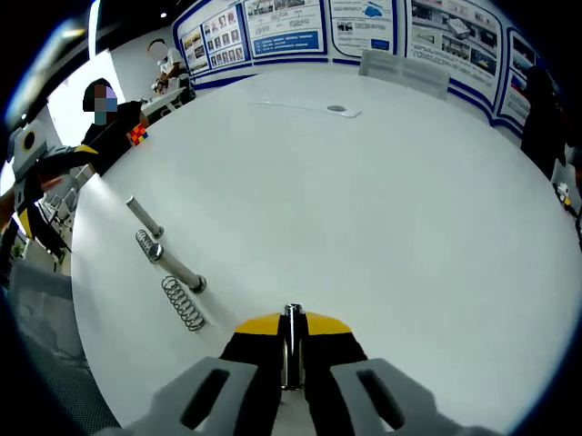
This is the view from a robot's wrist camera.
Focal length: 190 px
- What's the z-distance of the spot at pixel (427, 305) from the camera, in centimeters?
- 11.1 cm.
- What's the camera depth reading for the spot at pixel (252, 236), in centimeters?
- 16.5 cm.
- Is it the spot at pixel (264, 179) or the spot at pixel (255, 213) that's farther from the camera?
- The spot at pixel (264, 179).
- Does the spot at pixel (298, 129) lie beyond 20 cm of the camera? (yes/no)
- Yes.
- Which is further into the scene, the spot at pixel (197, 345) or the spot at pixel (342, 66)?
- The spot at pixel (342, 66).
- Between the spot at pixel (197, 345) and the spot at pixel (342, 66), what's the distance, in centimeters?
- 232.5 cm.
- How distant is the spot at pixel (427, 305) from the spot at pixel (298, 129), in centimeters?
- 29.2 cm.
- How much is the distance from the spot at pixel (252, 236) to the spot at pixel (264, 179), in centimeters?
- 7.7 cm.
